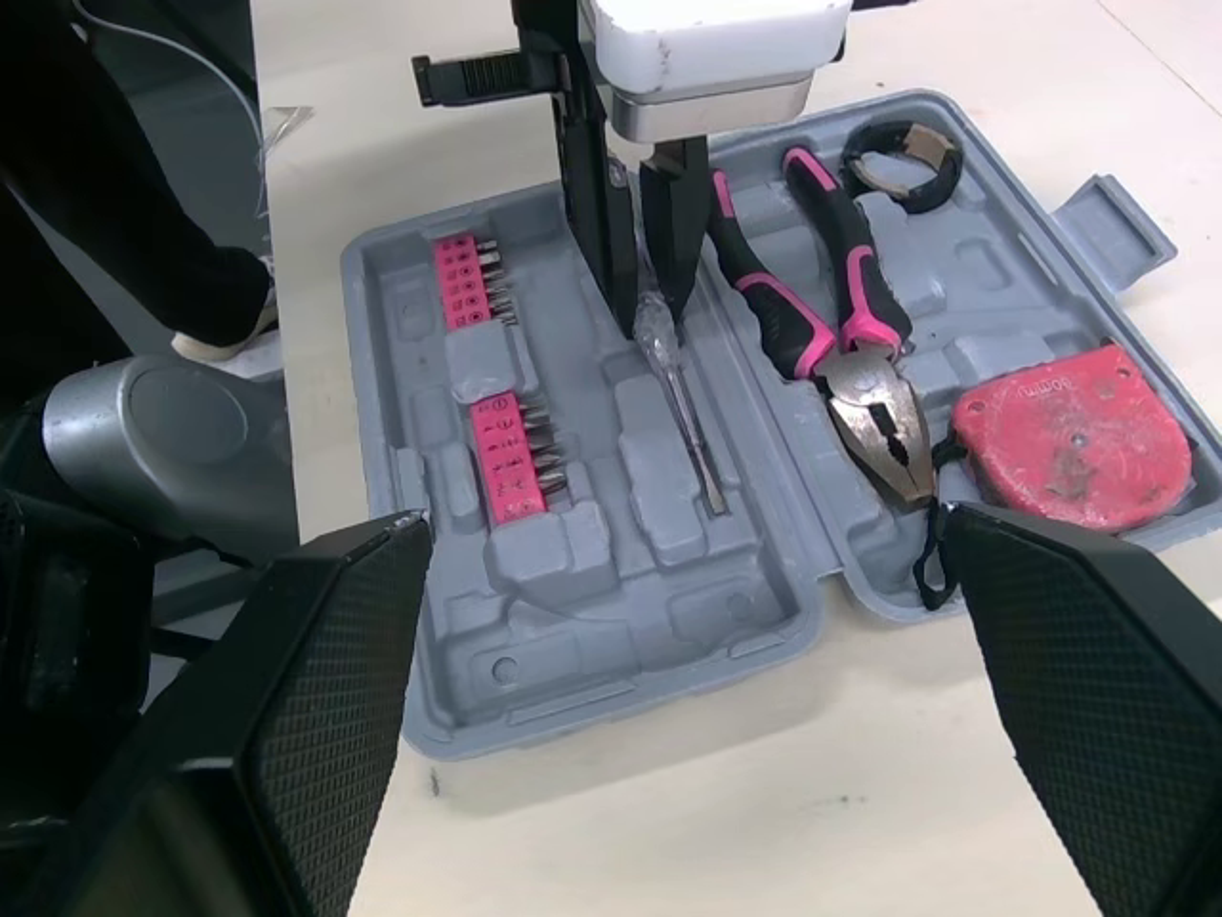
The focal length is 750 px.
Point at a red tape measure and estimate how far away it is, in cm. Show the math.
Pixel: (1072, 436)
Opposite edges: (981, 481), (1175, 416)
Span in the image = √((1175 − 981)² + (481 − 416)²) = 205 px
Actual span ≈ 5.9 cm
Depth = focal length × actual span ÷ span in the image = 750 × 5.9 ÷ 205 = 21.6 cm
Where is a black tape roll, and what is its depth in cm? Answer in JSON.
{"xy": [898, 159], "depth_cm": 29.9}
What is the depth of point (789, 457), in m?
0.23
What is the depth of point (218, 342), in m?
1.00
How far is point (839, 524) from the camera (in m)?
0.22
